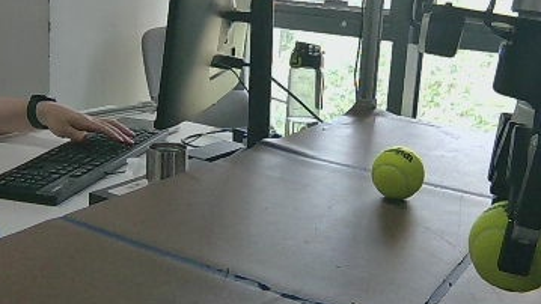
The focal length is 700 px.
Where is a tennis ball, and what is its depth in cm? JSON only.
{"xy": [397, 169], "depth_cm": 86.6}
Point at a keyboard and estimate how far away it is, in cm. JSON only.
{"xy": [71, 166], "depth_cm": 120.6}
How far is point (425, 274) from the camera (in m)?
0.68
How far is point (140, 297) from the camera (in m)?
0.59
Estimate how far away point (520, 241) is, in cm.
45.4
